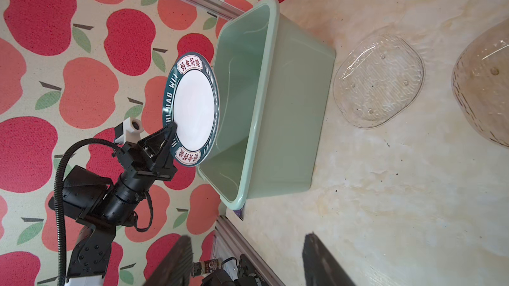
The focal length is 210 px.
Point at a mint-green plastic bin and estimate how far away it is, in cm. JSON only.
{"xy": [273, 63], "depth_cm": 36.0}
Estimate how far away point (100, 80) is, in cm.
62.0
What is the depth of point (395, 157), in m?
0.338
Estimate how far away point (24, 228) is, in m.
0.570
